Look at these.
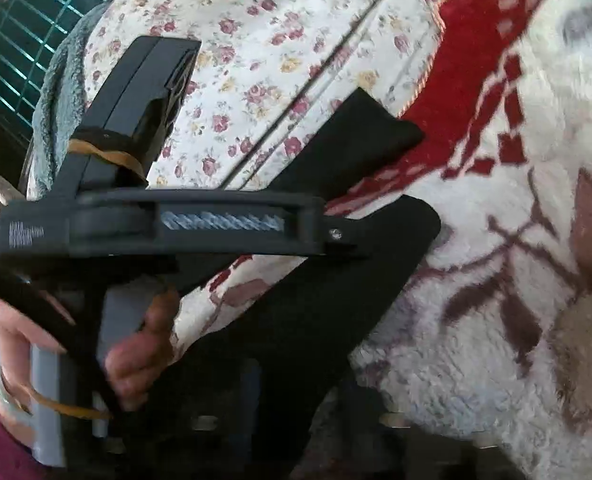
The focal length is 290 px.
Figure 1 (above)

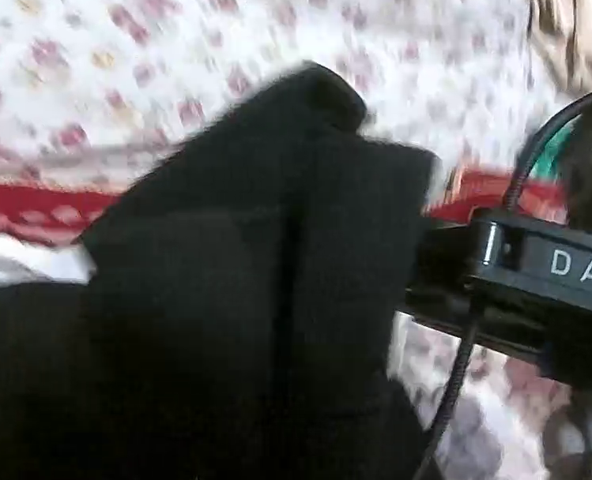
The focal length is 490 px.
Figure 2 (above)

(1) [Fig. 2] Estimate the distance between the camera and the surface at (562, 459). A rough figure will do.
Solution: The camera is 12 centimeters from the surface at (562, 459).
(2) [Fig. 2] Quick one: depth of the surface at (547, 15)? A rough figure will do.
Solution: The depth is 66 centimeters.
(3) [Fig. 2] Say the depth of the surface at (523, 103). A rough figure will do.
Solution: Maybe 68 centimeters.
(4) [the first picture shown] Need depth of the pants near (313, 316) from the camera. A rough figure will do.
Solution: It's roughly 13 centimeters from the lens.
